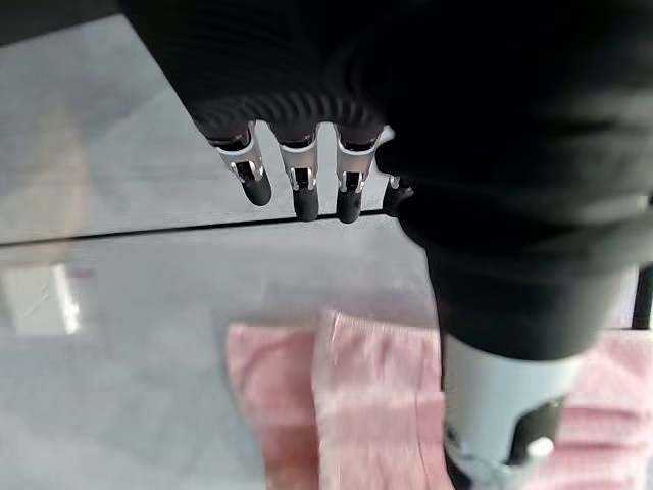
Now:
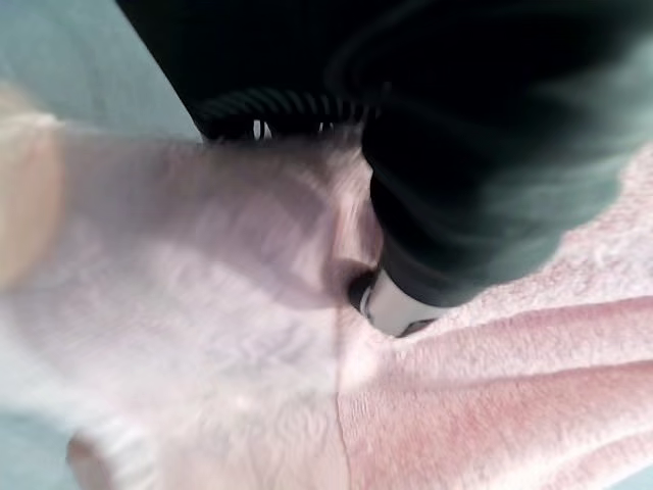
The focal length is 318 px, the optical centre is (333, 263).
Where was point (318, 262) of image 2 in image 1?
[411, 401]
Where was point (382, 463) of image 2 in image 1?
out of view
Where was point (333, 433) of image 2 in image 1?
out of view
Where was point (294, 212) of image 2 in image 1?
[400, 373]
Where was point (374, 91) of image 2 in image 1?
on the gripper
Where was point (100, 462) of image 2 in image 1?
out of view
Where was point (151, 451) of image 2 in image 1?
out of view
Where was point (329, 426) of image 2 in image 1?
out of view
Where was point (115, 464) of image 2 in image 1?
out of view
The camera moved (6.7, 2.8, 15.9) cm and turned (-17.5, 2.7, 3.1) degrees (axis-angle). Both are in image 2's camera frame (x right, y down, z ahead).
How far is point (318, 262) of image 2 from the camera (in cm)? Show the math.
In image 1: (411, 401)
Lens distortion: small
Corrected for the turn = (411, 401) rotated by (17.5, -2.7, -3.1) degrees = (394, 292)
Shift in x = 394 - 318 = 76 px
Pixels from centre = 394 - 333 = 61 px
Depth = (focal length * move right - pixels from centre * move ahead) / shift = (318 * 6.7 - 61 * 15.9) / 76 = (2130.6 - 969.9) / 76 = 1160.7 / 76 = 15.3 cm
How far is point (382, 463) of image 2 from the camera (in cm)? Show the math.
In image 1: out of view, so can't triangulate
Estimated depth: about 16.4 cm
